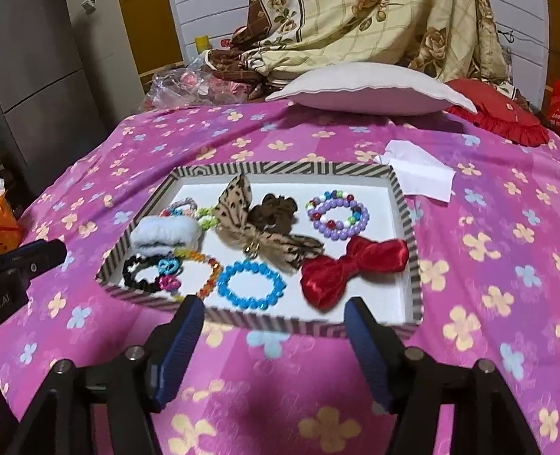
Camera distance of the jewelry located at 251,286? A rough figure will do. That's 26 cm.
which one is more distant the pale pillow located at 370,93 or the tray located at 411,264 I'd go with the pale pillow.
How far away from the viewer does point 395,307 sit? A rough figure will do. Around 22 cm.
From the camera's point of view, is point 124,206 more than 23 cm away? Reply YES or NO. YES
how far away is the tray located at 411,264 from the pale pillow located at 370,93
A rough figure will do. About 37 cm, straight-line.
